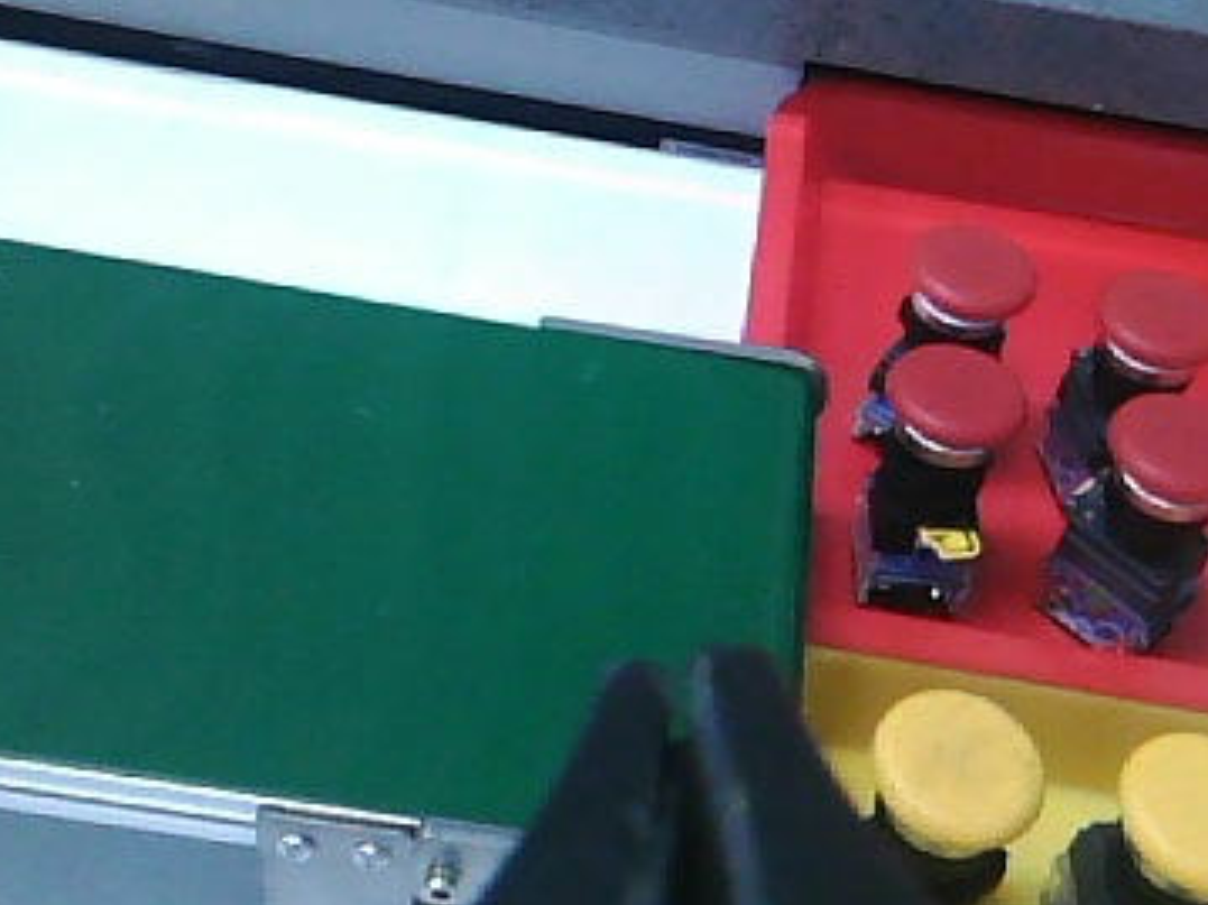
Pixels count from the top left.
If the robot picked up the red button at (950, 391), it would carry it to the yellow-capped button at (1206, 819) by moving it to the right in the frame.
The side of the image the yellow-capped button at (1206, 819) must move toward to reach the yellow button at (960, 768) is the left.
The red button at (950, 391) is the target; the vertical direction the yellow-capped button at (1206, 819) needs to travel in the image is up.
